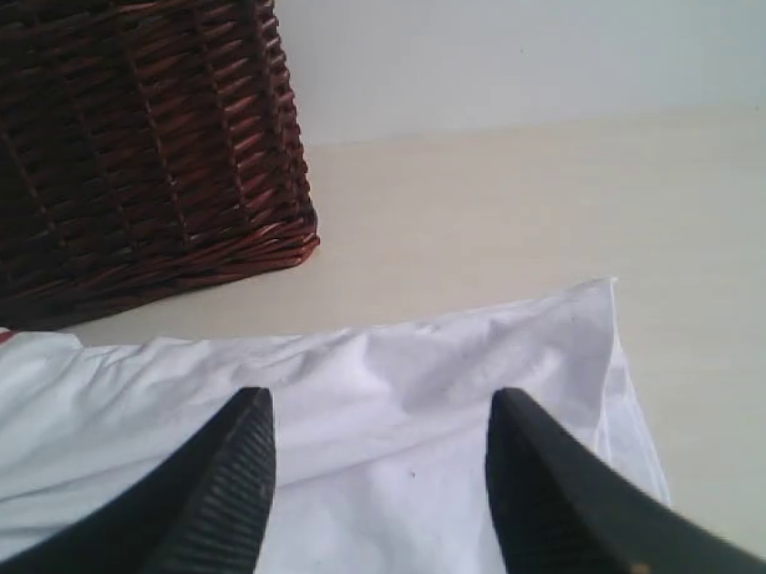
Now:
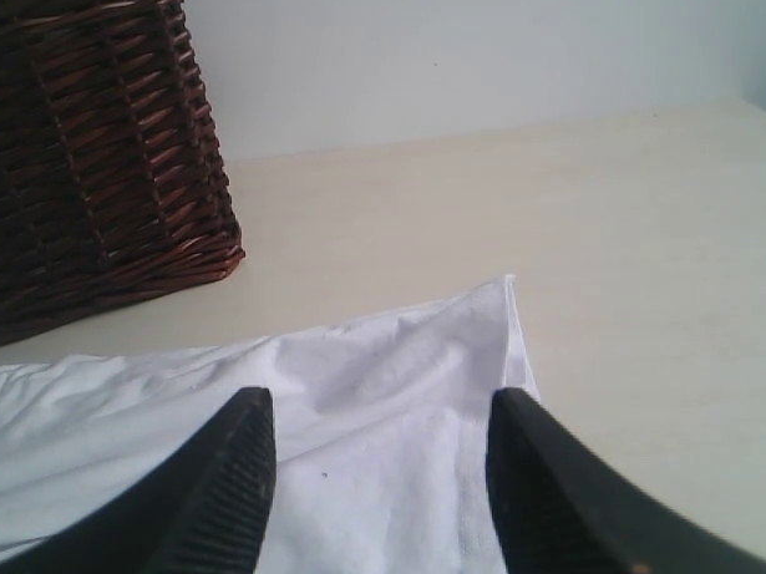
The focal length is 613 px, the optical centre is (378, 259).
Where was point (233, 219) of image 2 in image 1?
[310, 207]
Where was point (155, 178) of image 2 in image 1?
[237, 164]
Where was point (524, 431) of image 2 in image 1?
on the gripper
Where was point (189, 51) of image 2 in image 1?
[276, 38]
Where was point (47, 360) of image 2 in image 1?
[137, 342]
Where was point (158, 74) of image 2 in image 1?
[245, 61]
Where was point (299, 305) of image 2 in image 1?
[377, 295]
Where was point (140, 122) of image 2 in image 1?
[226, 109]
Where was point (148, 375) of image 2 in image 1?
[236, 363]
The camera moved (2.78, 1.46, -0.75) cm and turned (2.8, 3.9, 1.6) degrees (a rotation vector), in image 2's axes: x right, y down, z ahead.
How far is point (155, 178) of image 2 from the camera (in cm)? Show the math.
Same point in image 1: (237, 164)
Lens distortion: small
With the camera's turn undone = (237, 164) rotated by (-2.8, -3.9, -1.6) degrees = (191, 198)
Parallax in x = 191 - 155 = 36 px
Pixels from centre = 191 - 378 = -187 px
Depth = (focal length * move right - pixels from centre * move ahead) / parallax = (613 * 2.78 - (-187) * (-0.75)) / 36 = (1704.14 - 140.25) / 36 = 1563.89 / 36 = 43.4 cm
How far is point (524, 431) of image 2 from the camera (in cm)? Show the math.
Same point in image 1: it moves with the camera, so can't triangulate
Depth ~ 9.7 cm
